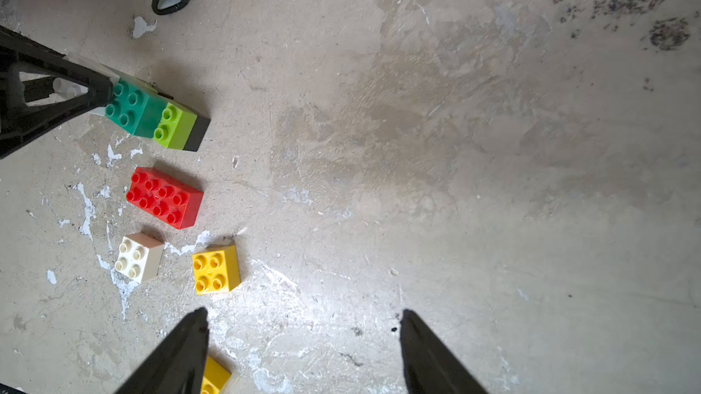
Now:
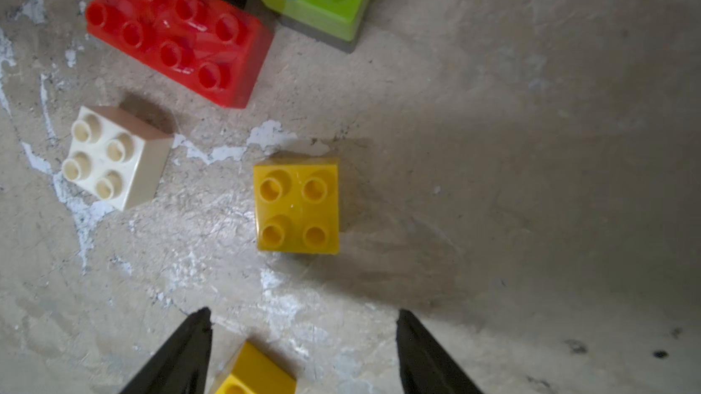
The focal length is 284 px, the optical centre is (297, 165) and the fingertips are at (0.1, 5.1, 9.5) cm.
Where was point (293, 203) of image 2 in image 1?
[207, 270]
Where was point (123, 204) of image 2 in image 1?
[140, 281]
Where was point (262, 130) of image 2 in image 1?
[202, 235]
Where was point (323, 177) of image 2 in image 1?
[217, 256]
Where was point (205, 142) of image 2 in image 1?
[178, 244]
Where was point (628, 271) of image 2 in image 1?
[367, 285]
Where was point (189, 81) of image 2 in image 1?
[165, 220]
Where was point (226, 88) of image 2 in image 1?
[179, 221]
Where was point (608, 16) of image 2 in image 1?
[327, 172]
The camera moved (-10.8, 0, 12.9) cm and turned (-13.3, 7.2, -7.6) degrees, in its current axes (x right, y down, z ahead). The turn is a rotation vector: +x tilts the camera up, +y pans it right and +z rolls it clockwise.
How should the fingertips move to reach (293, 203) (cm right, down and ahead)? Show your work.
Match in image 1: (207, 270)
Lens distortion: small
Without the rotation = (207, 270) rotated by (13.3, -7.2, 7.6) degrees = (163, 188)
Disparity in x = 163 - 293 = -130 px
Pixels from centre = 163 - 297 = -134 px
Depth = (focal length * move right - pixels from centre * move ahead) / disparity = (284 * (-10.8) - (-134) * 12.9) / (-130) = (-3067.2 - (-1728.6)) / (-130) = -1338.6 / (-130) = 10.3 cm
Right of the camera = (x - centre x) * depth / focal length = (293 - 297) * 10.3 / 284 = -0.1 cm
Down from the camera = (y - centre y) * depth / focal length = (203 - 165) * 10.3 / 284 = 1.4 cm
From the fingertips = (right, down, depth) - fingertips = (-0.1, 1.4, 10.3) - (0.1, 5.1, 9.5) = (-0.2, -3.7, 0.8) cm
Between the fingers? no
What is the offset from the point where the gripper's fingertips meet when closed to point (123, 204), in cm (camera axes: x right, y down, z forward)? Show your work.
Match in image 1: (140, 281)
Lens distortion: small
Without the rotation = (140, 281) rotated by (13.3, -7.2, 7.6) degrees = (91, 192)
Disparity in x = 91 - 123 = -32 px
Pixels from centre = 91 - 297 = -206 px
Depth = (focal length * move right - pixels from centre * move ahead) / disparity = (284 * (-10.8) - (-206) * 12.9) / (-32) = (-3067.2 - (-2657.4)) / (-32) = -409.8 / (-32) = 12.8 cm
Right of the camera ~ -7.9 cm
Down from the camera ~ 1.6 cm
From the fingertips = (right, down, depth) - fingertips = (-7.9, 1.6, 12.8) - (0.1, 5.1, 9.5) = (-8.0, -3.5, 3.3) cm
Between the fingers? no
